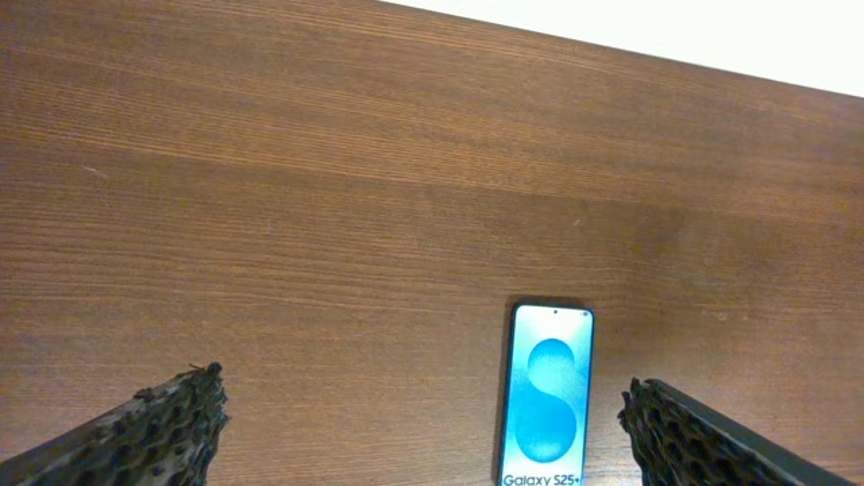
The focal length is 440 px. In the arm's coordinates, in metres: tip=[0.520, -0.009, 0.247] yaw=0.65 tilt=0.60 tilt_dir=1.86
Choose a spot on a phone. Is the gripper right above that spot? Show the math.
Phone: pixel (547, 385)
Going straight down, the gripper lands at: (353, 317)
Gap right in the picture ≈ 0.161 m
Gap up in the picture ≈ -0.057 m
Picture right, in the arm's axes = (cos(yaw), sin(yaw)) = (cos(0.65), sin(0.65)) = (0.796, 0.605)
Picture up, in the arm's axes = (-sin(yaw), cos(yaw)) = (-0.605, 0.796)
Move = gap right · picture right + gap up · picture up = 0.161 · (0.796, 0.605) + (-0.057) · (-0.605, 0.796) = (0.163, 0.052) m
Goal = tip + move = (0.520, -0.009) + (0.163, 0.052) = (0.683, 0.043) m
Distance to move = √(0.163² + 0.052²) = 0.171 m
Lined up (within 0.02 m)? 0.171 ≥ 0.02, so no
